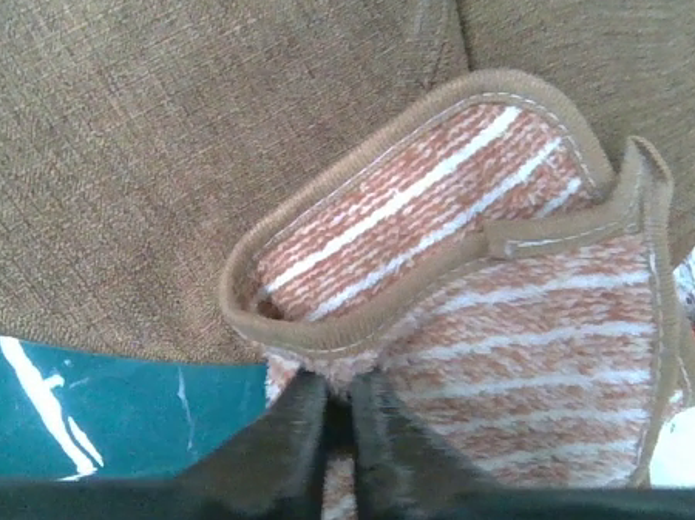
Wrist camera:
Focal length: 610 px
[request] depth from camera for the point at column 30, row 235
Answer in inches.
[reply] About 5.6 inches
[request] Say how far the point at column 102, row 70 is from the point at column 30, row 235. Answer in inches.
[reply] About 1.7 inches
[request] Work out how far the point at column 102, row 70 is from the camera's viewpoint. Answer in inches.
[reply] About 6.0 inches
[request] Give the depth of the point at column 654, row 312 relative to the camera. Answer in inches.
[reply] About 5.8 inches
[request] Estimate how far from the lens the point at column 207, row 187 is. Answer in inches.
[reply] About 6.4 inches
